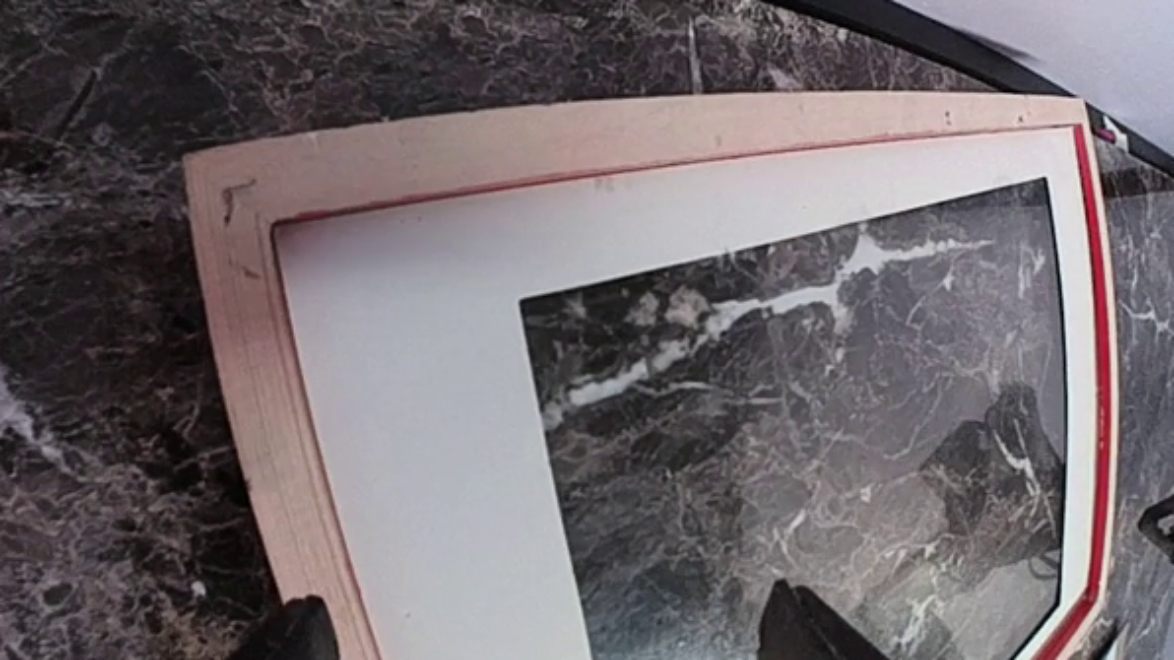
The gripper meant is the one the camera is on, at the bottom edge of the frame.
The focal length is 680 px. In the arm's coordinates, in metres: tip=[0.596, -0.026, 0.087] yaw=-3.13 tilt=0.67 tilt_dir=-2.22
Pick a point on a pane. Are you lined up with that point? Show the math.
Pane: pixel (824, 410)
Spot straight below the gripper: (433, 533)
Offset right in the picture ≈ 0.130 m
Offset up in the picture ≈ 0.018 m
Picture right, in the arm's axes = (cos(yaw), sin(yaw)) = (cos(-3.13), sin(-3.13)) = (-1.000, -0.012)
Picture up, in the arm's axes = (-sin(yaw), cos(yaw)) = (0.012, -1.000)
Move = offset right × picture right + offset up × picture up = 0.130 × (-1.000, -0.012) + 0.018 × (0.012, -1.000) = (-0.130, -0.020) m
Target = tip + move = (0.596, -0.026) + (-0.130, -0.020) = (0.466, -0.046) m
Distance to move = √((-0.130)² + (-0.020)²) = 0.132 m
Lined up (within 0.02 m)? 0.132 ≥ 0.02, so no
